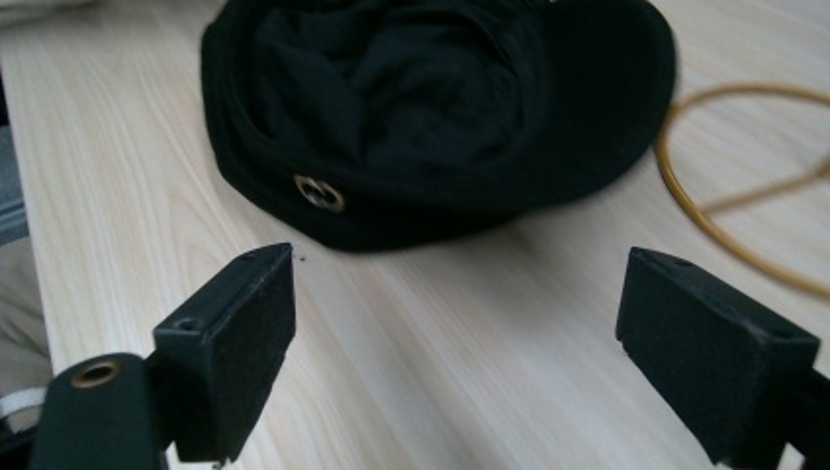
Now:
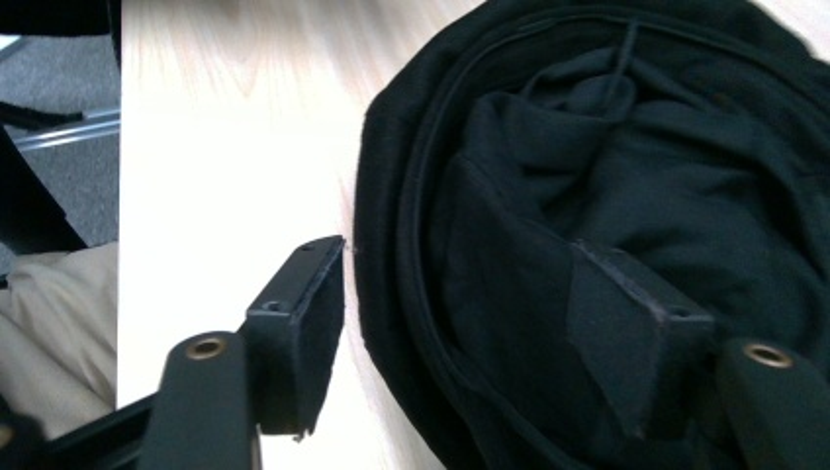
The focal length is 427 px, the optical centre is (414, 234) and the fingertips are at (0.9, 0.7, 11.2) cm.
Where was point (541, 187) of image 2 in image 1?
[340, 67]
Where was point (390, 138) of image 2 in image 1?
[218, 43]
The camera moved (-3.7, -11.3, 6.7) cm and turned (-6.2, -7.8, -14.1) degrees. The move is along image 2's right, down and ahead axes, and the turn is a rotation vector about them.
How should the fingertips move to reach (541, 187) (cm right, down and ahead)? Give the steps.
Same point in image 1: (340, 67)
Lens distortion: small
With the camera's turn undone = (340, 67) rotated by (6.2, 7.8, 14.1) degrees = (446, 6)
Parallax in y = 6 - 187 = -181 px
Pixels from centre = 6 - 234 = -228 px
Depth = (focal length * move down - pixels from centre * move ahead) / parallax = (427 * (-11.3) - (-228) * 6.7) / (-181) = (-4825.1 - (-1527.6)) / (-181) = -3297.5 / (-181) = 18.2 cm
Right of the camera = (x - centre x) * depth / focal length = (541 - 414) * 18.2 / 427 = 5.4 cm
Down from the camera = (y - centre y) * depth / focal length = (187 - 234) * 18.2 / 427 = -2.0 cm
From the fingertips = (right, down, depth) - fingertips = (5.4, -2.0, 18.2) - (0.9, 0.7, 11.2) = (4.5, -2.7, 7.0) cm
Between the fingers? no
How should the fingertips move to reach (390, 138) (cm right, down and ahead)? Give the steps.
Same point in image 1: (218, 43)
Lens distortion: small
With the camera's turn undone = (218, 43) rotated by (6.2, 7.8, 14.1) degrees = (332, -42)
Parallax in y = -42 - 138 = -180 px
Pixels from centre = -42 - 234 = -276 px
Depth = (focal length * move down - pixels from centre * move ahead) / parallax = (427 * (-11.3) - (-276) * 6.7) / (-180) = (-4825.1 - (-1849.2)) / (-180) = -2975.9 / (-180) = 16.5 cm
Right of the camera = (x - centre x) * depth / focal length = (390 - 414) * 16.5 / 427 = -0.9 cm
Down from the camera = (y - centre y) * depth / focal length = (138 - 234) * 16.5 / 427 = -3.7 cm
From the fingertips = (right, down, depth) - fingertips = (-0.9, -3.7, 16.5) - (0.9, 0.7, 11.2) = (-1.8, -4.4, 5.3) cm
Between the fingers? no
